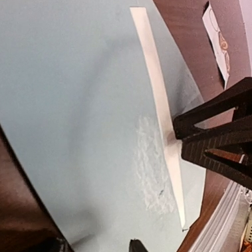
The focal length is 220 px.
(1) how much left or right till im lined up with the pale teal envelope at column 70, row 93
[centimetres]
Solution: 1.2cm left
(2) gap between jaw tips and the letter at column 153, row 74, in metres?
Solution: 0.110m
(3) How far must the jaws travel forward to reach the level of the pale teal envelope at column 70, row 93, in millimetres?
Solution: 30mm
